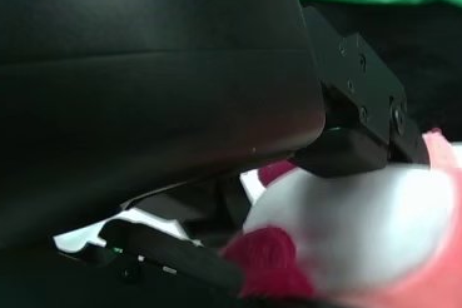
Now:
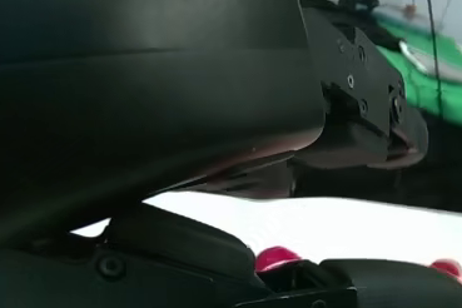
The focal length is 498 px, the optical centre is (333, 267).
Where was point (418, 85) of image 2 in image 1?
out of view
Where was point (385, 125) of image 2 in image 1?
on the gripper
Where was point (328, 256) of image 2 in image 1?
[397, 215]
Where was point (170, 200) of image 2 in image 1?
hidden
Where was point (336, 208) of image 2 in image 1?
hidden
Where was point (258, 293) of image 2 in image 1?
on the gripper
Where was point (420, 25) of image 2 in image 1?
out of view
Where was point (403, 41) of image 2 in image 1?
out of view
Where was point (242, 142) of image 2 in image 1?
on the gripper
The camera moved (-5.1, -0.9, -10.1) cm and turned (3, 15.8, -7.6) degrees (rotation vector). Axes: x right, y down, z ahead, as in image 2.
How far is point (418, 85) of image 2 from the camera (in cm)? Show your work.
Match in image 1: out of view, so can't triangulate
Estimated depth: about 86.6 cm
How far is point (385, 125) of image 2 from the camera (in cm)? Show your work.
Match in image 1: it moves with the camera, so can't triangulate
Estimated depth: about 13.1 cm
